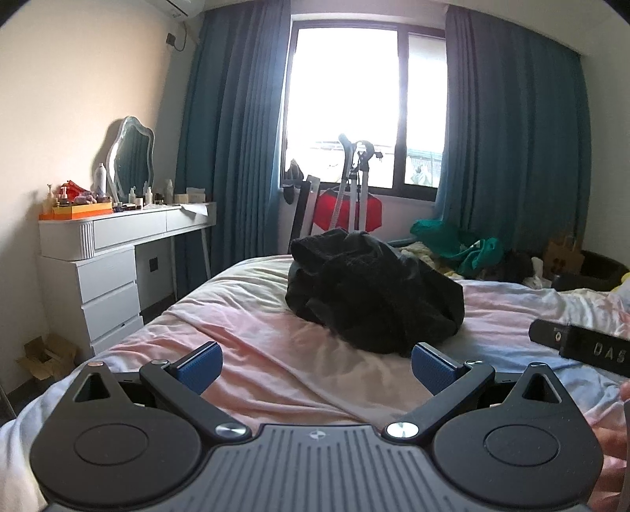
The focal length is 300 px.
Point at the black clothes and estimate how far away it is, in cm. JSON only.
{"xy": [374, 291], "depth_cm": 48.4}
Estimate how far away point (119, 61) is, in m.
1.100
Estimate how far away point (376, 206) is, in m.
1.612
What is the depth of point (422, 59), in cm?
172.1
